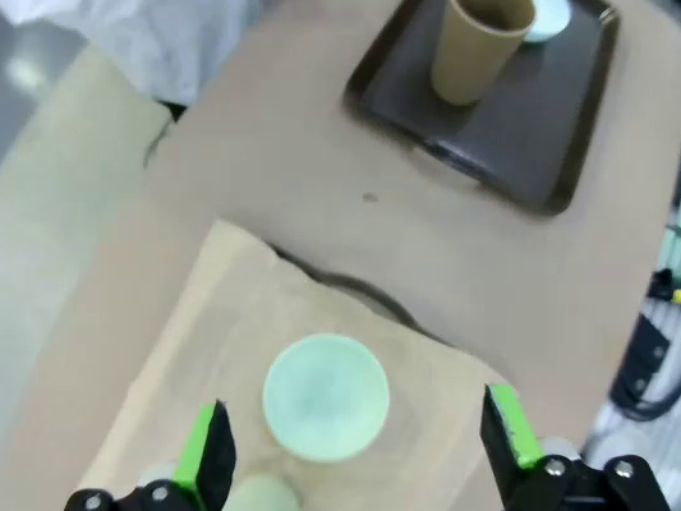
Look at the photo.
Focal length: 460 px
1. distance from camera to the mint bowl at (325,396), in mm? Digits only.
409
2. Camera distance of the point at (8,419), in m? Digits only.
1.284
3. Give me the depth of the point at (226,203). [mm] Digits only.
493
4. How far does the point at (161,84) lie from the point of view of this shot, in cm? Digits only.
72.0
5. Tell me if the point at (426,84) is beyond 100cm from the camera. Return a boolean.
false
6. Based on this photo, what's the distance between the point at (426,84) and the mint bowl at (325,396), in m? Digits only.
0.371
